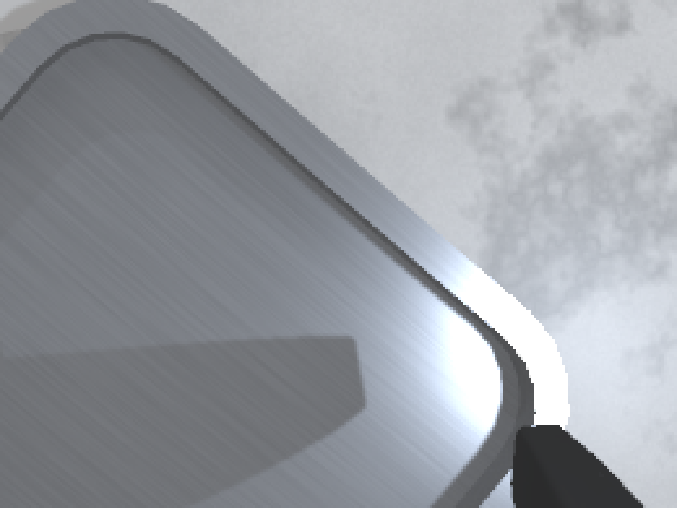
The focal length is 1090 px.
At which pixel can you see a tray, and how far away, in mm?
(167,381), 173 mm

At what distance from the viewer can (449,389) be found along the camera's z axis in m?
0.181

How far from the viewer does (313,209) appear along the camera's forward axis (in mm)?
175

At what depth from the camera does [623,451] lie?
0.191m

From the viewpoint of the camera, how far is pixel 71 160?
0.168m
